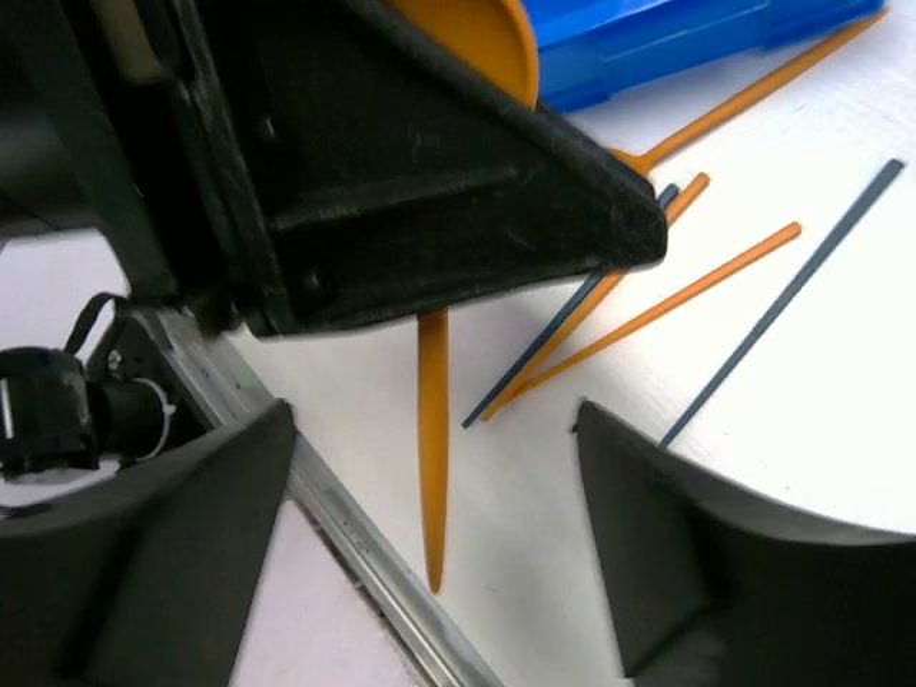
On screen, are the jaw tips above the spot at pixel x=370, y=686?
yes
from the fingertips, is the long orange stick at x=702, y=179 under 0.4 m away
yes
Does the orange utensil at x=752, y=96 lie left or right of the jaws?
right
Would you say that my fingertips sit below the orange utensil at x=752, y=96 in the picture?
yes
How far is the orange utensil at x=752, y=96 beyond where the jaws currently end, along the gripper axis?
21.1 cm
